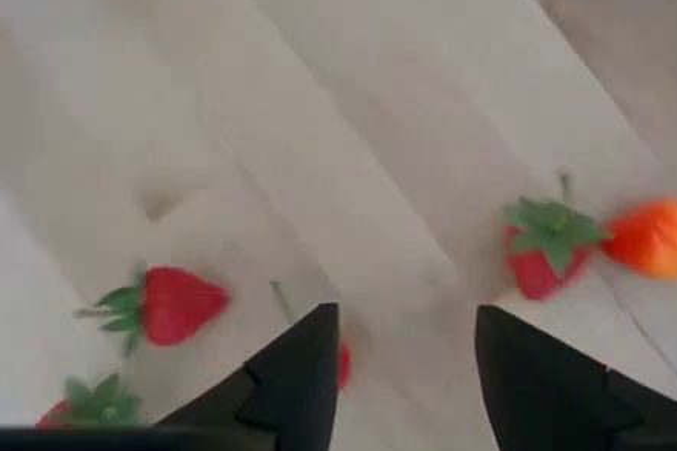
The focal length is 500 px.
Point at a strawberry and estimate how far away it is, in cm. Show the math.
Pixel: (554, 234)
Opposite edges: (507, 264), (583, 214)
Apparent size = sqrt((583 - 507)^2 + (264 - 214)^2) = 91 px
True size ≈ 3.6 cm
Depth = focal length * true size / apparent size = 500 * 3.6 / 91 = 19.8 cm
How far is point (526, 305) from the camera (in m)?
0.210
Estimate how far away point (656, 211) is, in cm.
18.9
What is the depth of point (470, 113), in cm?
21.0
